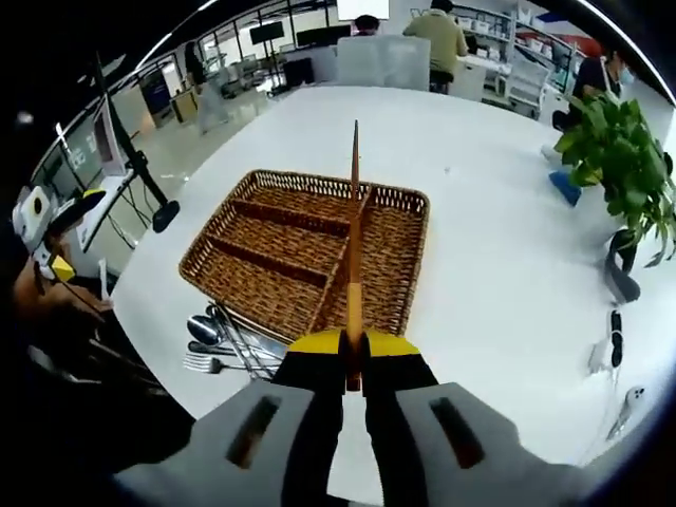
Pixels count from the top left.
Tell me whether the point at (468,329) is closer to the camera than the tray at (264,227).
yep
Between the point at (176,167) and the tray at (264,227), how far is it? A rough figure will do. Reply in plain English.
It's about 3.19 m.
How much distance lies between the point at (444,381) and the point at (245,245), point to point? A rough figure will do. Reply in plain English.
Somewhere around 0.37 m.
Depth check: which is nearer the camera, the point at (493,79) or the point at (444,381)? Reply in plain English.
It's the point at (444,381).
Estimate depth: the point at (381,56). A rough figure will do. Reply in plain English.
Estimated at 0.78 m.
